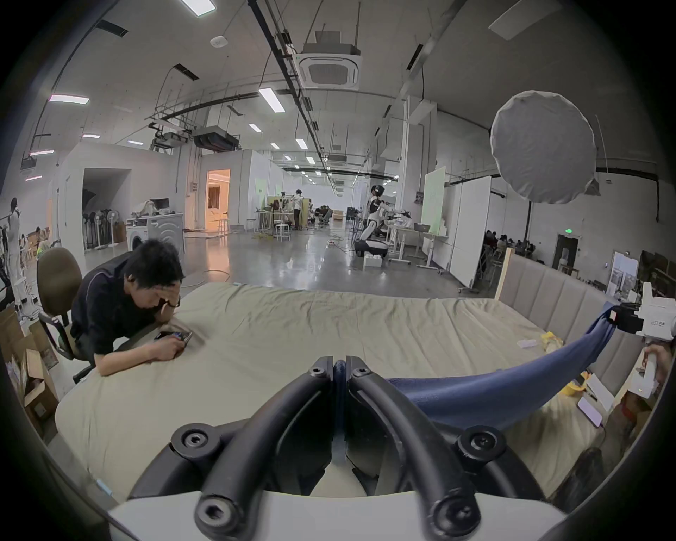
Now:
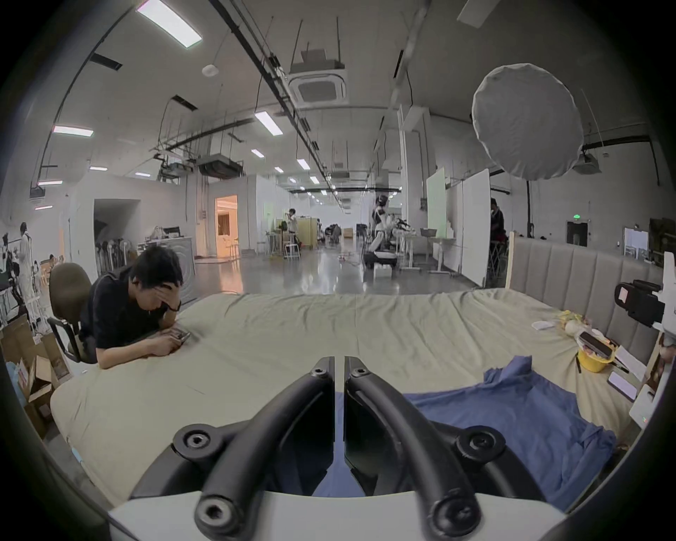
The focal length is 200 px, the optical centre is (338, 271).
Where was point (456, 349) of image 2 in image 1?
[451, 362]
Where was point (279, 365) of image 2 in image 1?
[291, 373]
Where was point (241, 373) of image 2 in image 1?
[254, 382]
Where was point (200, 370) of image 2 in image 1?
[211, 378]
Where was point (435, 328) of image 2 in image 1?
[432, 338]
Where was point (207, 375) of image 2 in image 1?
[220, 384]
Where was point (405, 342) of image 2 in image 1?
[406, 351]
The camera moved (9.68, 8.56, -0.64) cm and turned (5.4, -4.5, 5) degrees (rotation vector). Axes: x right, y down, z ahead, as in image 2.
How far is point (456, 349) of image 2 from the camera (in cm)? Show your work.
Same point in image 1: (451, 362)
Lens distortion: too large to triangulate
Depth ≈ 52.4 cm
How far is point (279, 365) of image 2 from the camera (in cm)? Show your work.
Same point in image 1: (291, 373)
Lens distortion: too large to triangulate
Depth ≈ 49.5 cm
